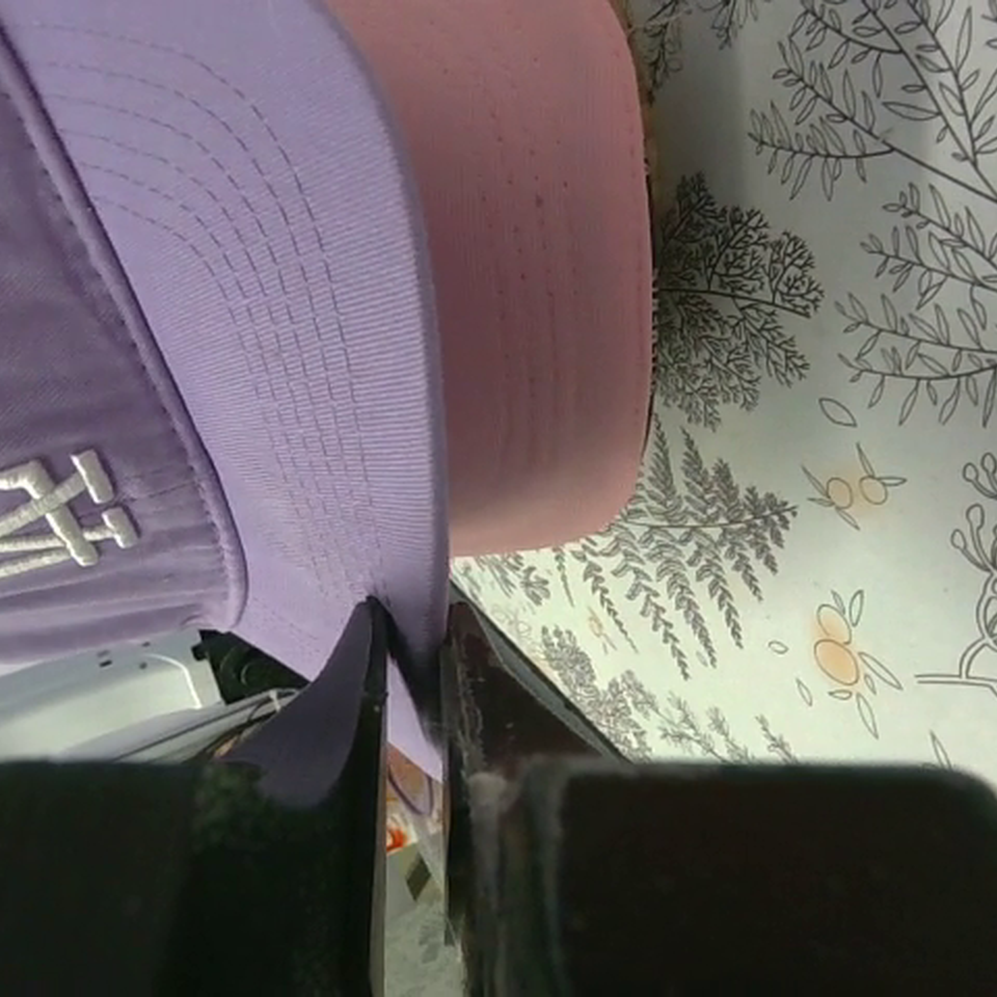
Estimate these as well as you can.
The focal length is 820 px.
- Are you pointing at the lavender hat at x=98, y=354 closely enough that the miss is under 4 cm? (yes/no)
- no
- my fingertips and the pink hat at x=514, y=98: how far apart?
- ~8.8 cm
